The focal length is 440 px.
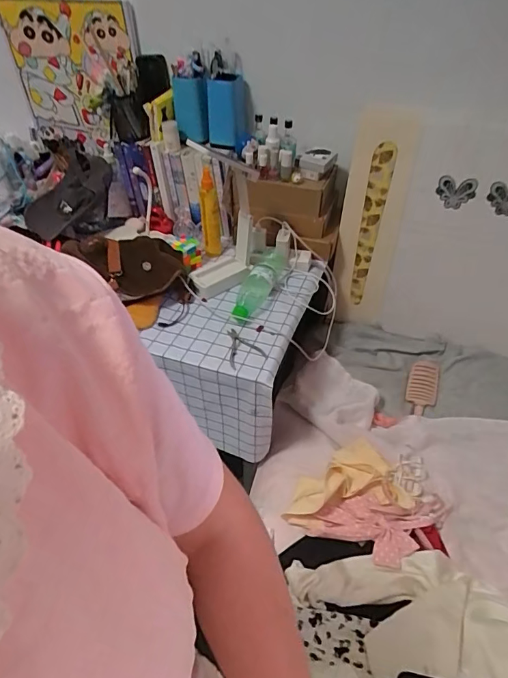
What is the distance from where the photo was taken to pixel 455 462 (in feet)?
3.098

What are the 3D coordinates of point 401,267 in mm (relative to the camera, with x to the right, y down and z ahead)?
(407, -197, 1225)

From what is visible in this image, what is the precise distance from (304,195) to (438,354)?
52.3cm

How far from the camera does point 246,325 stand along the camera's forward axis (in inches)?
35.66

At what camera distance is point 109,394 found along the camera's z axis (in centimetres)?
22.6

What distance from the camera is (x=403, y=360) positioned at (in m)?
1.147

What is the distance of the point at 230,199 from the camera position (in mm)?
1058

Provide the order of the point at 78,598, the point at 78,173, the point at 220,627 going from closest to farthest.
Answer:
the point at 78,598, the point at 220,627, the point at 78,173

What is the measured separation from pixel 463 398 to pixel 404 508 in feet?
1.099

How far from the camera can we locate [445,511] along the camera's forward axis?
863 mm

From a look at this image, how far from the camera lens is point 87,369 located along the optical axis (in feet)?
0.719

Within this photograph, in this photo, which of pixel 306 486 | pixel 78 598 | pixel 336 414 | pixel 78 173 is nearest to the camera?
pixel 78 598

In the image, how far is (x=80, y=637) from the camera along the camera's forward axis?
184 mm

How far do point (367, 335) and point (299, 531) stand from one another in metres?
0.552

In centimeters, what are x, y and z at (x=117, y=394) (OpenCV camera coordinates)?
(-7.0, 2.9, 22.9)

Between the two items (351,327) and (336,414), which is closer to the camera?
(336,414)

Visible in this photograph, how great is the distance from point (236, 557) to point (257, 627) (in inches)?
2.06

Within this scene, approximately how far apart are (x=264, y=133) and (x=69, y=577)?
3.300 feet

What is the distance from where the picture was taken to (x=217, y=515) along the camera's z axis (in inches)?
13.17

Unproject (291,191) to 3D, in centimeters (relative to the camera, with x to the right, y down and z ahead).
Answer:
(8.8, -34.3, 103.1)

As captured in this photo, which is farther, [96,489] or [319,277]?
[319,277]

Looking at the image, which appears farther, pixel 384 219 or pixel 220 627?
pixel 384 219

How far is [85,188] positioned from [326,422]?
0.819 metres
